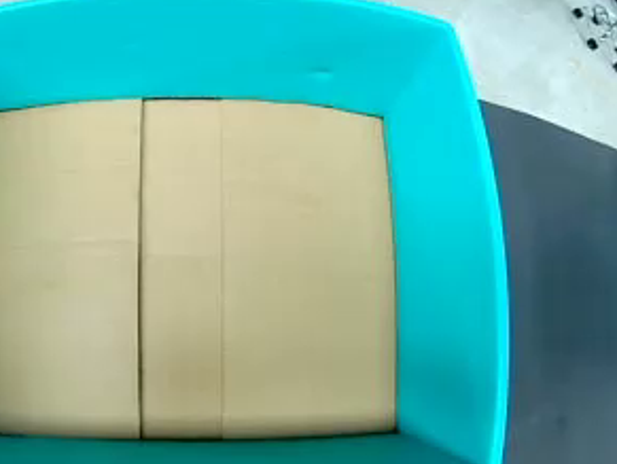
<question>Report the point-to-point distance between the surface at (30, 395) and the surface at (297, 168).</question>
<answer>Around 28.4 centimeters</answer>
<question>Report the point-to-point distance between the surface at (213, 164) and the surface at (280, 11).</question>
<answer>Around 14.1 centimeters</answer>
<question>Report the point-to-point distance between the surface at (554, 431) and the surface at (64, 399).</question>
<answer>Around 47.7 centimeters</answer>
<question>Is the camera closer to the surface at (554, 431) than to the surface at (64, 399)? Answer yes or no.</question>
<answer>No</answer>
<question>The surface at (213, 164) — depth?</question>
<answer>Around 35.9 centimeters</answer>
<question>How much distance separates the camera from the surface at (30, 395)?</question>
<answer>Around 27.6 centimeters</answer>
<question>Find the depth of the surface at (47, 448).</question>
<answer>Around 24.1 centimeters</answer>
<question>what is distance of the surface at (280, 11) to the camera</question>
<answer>Around 27.4 centimeters</answer>
